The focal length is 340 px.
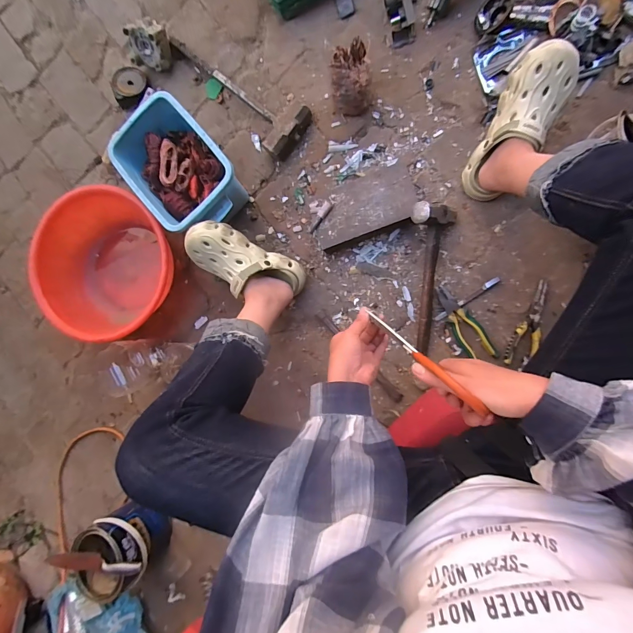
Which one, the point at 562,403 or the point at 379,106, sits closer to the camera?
the point at 562,403

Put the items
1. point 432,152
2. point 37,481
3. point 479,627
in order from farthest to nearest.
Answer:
point 37,481 > point 432,152 > point 479,627

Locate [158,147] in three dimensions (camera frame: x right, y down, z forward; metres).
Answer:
(-0.344, -0.367, 0.738)

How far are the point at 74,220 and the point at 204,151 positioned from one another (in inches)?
14.79

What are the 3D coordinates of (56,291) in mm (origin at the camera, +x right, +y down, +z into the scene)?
(-648, -63, 846)

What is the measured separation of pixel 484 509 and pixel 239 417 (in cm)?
31.0

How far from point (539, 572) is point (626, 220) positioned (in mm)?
335

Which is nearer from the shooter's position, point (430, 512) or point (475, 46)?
point (430, 512)

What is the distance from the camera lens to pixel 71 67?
90.8 cm

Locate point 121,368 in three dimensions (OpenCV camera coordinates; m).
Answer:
(-0.440, 0.117, 0.765)

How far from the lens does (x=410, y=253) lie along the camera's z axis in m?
0.756

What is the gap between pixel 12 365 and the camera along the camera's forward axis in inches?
38.94

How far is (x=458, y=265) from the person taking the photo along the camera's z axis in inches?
29.04

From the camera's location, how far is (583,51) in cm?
63.9

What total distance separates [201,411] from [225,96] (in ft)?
2.525

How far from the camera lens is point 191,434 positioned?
0.430 meters

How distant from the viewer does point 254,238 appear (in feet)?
2.707

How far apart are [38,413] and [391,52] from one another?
1.297 metres

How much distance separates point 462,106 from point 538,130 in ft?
0.656

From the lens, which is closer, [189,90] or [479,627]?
[479,627]

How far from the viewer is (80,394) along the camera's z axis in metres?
0.940

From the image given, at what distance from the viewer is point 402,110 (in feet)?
2.437

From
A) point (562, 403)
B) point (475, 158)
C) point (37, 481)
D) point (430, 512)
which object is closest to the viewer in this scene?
point (562, 403)
